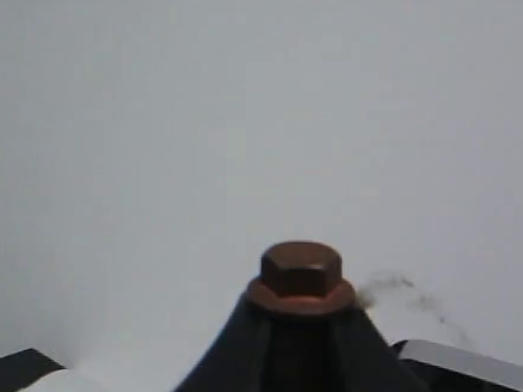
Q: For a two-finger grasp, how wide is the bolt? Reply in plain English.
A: The bolt has a width of 0.015 m.
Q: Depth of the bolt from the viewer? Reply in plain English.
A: As far as I can tell, the bolt is 0.102 m from the camera.
